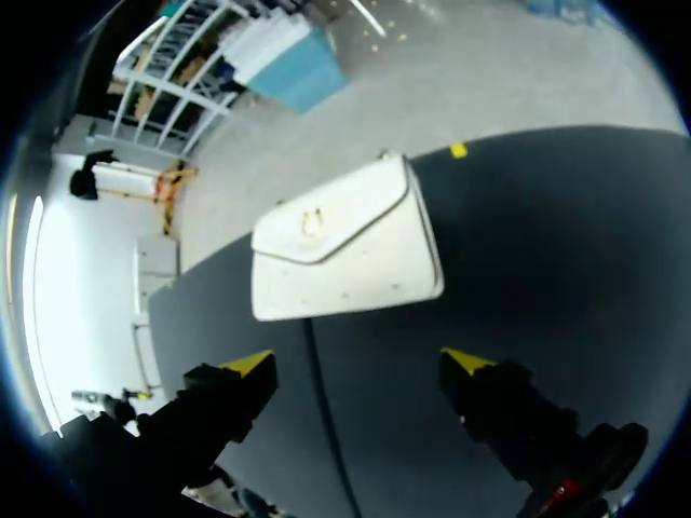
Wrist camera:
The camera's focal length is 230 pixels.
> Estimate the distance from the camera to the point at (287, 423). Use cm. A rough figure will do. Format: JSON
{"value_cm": 30}
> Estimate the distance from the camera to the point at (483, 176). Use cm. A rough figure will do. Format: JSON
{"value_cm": 19}
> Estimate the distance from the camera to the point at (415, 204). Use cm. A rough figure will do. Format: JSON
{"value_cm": 17}
